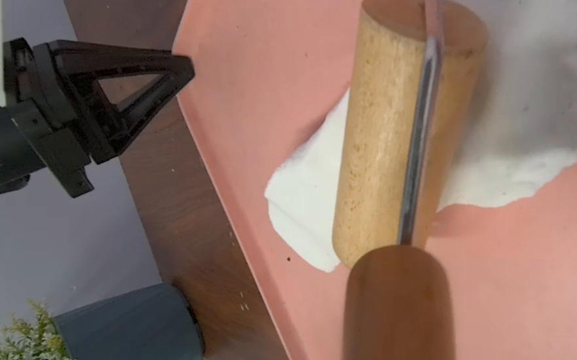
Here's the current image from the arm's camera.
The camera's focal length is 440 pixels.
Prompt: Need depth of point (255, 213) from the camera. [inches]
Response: Approx. 12.8 inches.

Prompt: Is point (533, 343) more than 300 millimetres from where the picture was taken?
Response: No.

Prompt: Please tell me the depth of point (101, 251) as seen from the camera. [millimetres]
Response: Approx. 727 millimetres.

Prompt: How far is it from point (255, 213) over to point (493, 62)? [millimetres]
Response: Approx. 217 millimetres.

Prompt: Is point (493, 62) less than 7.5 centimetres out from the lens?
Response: No.

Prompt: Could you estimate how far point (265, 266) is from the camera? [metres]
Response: Approx. 0.342 metres.

